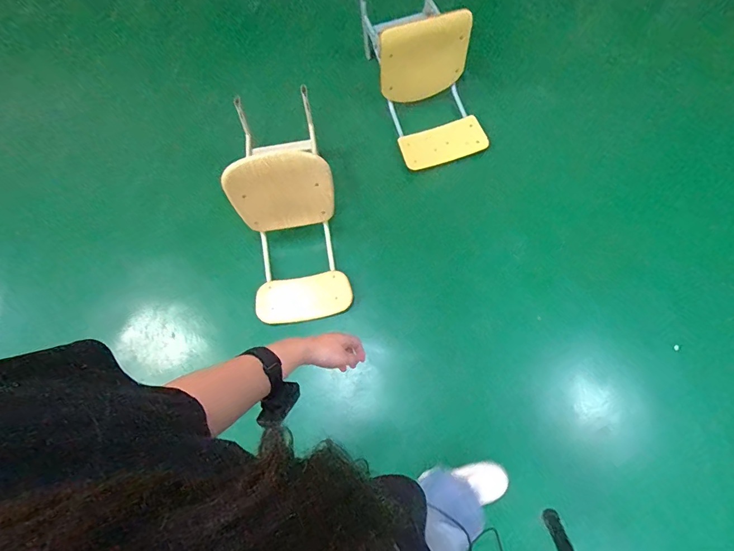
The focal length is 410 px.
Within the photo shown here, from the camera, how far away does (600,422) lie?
4.844 feet

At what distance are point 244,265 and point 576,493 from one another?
5.038 ft

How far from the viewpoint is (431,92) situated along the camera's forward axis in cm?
201.2

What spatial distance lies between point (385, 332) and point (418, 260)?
33.8 cm

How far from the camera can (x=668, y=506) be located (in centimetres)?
146.7

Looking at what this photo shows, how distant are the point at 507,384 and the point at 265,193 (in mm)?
1214

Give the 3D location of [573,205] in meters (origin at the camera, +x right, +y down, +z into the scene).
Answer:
(1.096, -0.369, 2.194)

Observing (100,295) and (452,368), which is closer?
(100,295)

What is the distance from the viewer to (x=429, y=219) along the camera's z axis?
1.810 m

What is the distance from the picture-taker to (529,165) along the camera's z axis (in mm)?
2183

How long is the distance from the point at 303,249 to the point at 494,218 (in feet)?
3.013

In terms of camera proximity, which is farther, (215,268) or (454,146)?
(454,146)

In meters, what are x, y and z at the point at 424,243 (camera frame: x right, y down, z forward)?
(0.248, -0.138, 1.772)

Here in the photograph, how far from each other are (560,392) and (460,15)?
158.4cm

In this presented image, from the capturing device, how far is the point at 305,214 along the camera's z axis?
62.79 inches

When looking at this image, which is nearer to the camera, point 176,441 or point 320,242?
point 176,441

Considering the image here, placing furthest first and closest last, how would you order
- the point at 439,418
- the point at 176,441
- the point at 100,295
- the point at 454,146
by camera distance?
the point at 454,146
the point at 439,418
the point at 100,295
the point at 176,441

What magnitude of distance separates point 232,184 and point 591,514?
173.7cm

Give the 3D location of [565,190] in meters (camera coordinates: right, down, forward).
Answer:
(1.094, -0.468, 2.284)

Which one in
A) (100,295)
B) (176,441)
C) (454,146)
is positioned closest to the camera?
(176,441)

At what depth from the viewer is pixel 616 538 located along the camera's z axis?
1.460 m

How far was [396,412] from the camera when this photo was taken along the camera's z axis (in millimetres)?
1677

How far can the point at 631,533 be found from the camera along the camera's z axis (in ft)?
4.803
